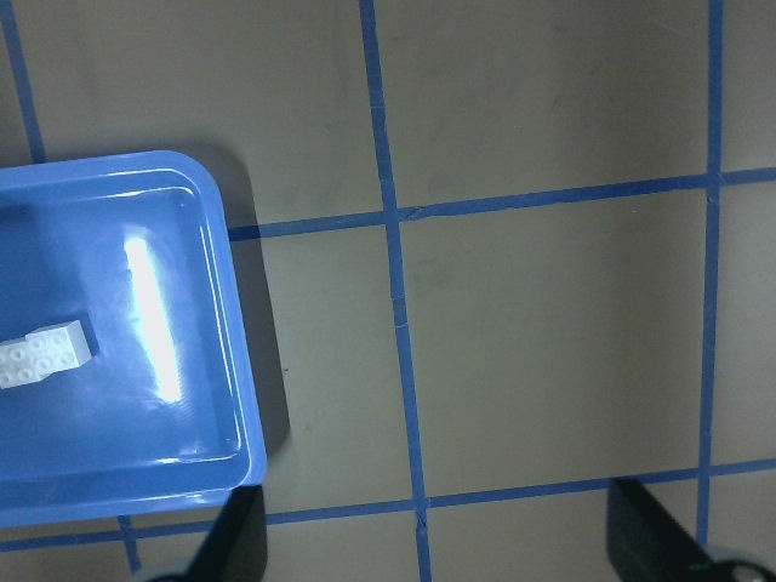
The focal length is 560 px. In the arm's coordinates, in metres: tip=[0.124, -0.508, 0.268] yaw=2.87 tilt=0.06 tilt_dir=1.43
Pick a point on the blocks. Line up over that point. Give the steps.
Blocks: at (44, 354)
Where the gripper would land: (404, 307)
Offset right in the image ≈ -0.264 m
Offset up in the image ≈ -0.025 m
Image right, in the arm's axes = (cos(yaw), sin(yaw)) = (cos(2.87), sin(2.87)) = (-0.963, 0.268)
Image up, in the arm's axes = (-sin(yaw), cos(yaw)) = (-0.268, -0.963)
Move = offset right · image right + offset up · image up = -0.264 · (-0.963, 0.268) + (-0.025) · (-0.268, -0.963) = (0.261, -0.047) m
New position = tip + move = (0.124, -0.508) + (0.261, -0.047) = (0.385, -0.555) m
Distance to move = √(0.261² + (-0.047)²) = 0.265 m
Lined up before the move (within 0.02 m)? 0.265 ≥ 0.02, so no
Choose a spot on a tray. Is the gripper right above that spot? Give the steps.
Tray: at (182, 400)
Where the gripper would land: (404, 307)
Offset right in the image ≈ -0.175 m
Offset up in the image ≈ -0.071 m
Image right, in the arm's axes = (cos(yaw), sin(yaw)) = (cos(2.87), sin(2.87)) = (-0.963, 0.268)
Image up, in the arm's axes = (-sin(yaw), cos(yaw)) = (-0.268, -0.963)
Move = offset right · image right + offset up · image up = -0.175 · (-0.963, 0.268) + (-0.071) · (-0.268, -0.963) = (0.188, 0.021) m
New position = tip + move = (0.124, -0.508) + (0.188, 0.021) = (0.312, -0.487) m
Distance to move = √(0.188² + 0.021²) = 0.189 m
Lined up (within 0.02 m)? 0.189 ≥ 0.02, so no
